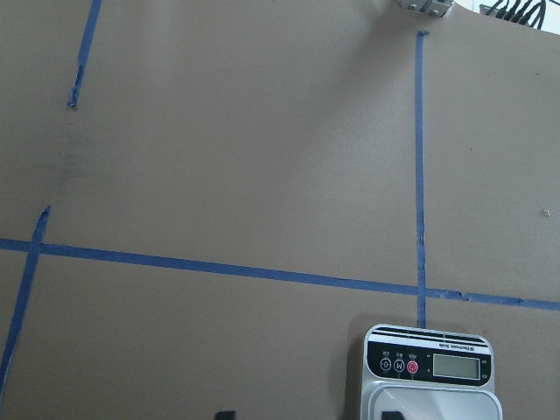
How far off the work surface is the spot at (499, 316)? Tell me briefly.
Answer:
Relative to the work surface, the height of the spot at (499, 316) is 0.0 inches.
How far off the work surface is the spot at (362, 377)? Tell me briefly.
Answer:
Relative to the work surface, the height of the spot at (362, 377) is 0.7 inches.
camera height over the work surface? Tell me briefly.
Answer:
The camera is 16.6 inches above the work surface.
